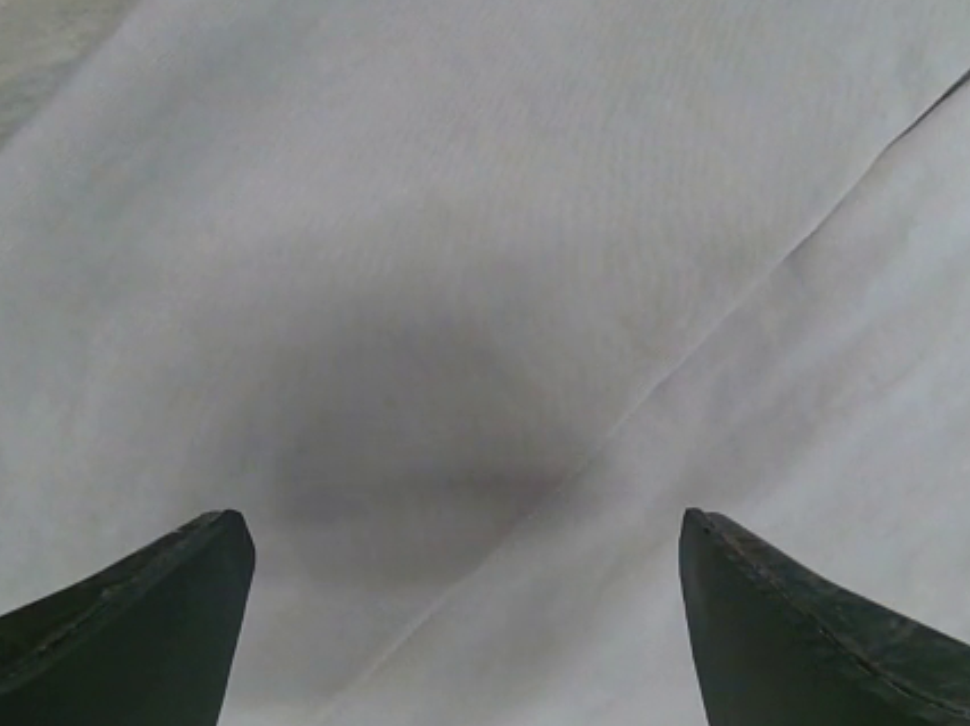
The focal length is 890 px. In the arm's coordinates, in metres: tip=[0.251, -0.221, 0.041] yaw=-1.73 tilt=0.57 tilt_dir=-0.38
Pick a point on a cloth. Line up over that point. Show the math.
Cloth: pixel (483, 224)
Spot straight below the gripper: (450, 476)
Error right in the picture ≈ 0.007 m
Error up in the picture ≈ 0.048 m
Picture right, in the arm's axes = (cos(yaw), sin(yaw)) = (cos(-1.73), sin(-1.73)) = (-0.159, -0.987)
Picture up, in the arm's axes = (-sin(yaw), cos(yaw)) = (0.987, -0.159)
Move = error right * picture right + error up * picture up = 0.007 * (-0.159, -0.987) + 0.048 * (0.987, -0.159) = (0.046, -0.015) m
New position = tip + move = (0.251, -0.221) + (0.046, -0.015) = (0.297, -0.236) m
Length of the move = sqrt(0.046^2 + (-0.015)^2) = 0.048 m
Lined up already (within 0.02 m)? 0.048 >= 0.02, so no
